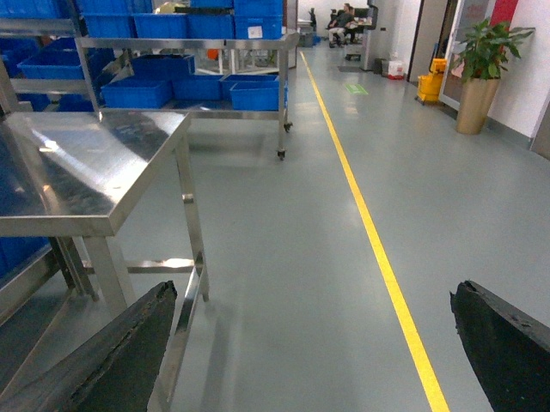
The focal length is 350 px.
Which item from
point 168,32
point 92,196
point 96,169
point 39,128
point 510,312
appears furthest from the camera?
point 168,32

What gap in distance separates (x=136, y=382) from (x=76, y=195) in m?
0.624

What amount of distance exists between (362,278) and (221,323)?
0.668 metres

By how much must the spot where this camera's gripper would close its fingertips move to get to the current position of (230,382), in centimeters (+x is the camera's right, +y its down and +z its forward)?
(-17.5, 54.0, 104.5)

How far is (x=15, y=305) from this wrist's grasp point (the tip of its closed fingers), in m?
1.409

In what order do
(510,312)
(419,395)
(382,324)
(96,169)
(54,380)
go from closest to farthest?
1. (54,380)
2. (510,312)
3. (96,169)
4. (419,395)
5. (382,324)

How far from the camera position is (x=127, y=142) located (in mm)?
849

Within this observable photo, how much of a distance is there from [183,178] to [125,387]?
108.5cm

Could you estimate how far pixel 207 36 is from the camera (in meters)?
2.523

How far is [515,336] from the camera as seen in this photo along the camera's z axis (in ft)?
0.255

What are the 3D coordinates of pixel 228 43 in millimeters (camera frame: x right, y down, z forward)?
(-370, -1203, 2423)

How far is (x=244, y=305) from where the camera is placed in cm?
144.3

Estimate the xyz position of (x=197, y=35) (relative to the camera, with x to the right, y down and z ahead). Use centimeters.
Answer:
(-61.2, -130.9, 252.0)

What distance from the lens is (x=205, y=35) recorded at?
2.520m

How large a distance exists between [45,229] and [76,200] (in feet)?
0.221

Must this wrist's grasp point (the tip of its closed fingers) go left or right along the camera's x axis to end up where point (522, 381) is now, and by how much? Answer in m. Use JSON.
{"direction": "right", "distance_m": 0.045}

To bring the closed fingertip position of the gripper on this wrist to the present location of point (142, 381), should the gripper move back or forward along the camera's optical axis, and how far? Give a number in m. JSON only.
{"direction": "back", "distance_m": 0.020}

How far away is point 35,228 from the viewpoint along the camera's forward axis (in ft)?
1.801

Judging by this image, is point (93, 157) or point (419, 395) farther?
point (419, 395)

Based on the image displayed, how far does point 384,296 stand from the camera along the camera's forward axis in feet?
4.912

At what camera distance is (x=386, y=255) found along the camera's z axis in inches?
69.01

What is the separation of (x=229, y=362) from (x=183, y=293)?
427 millimetres

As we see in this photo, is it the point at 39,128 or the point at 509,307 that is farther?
the point at 39,128

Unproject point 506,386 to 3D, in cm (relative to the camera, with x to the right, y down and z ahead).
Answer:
(5.3, 4.1, 8.1)

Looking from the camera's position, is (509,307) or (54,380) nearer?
(54,380)

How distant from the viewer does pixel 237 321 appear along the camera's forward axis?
137.2cm

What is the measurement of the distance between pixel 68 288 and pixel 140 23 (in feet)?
6.344
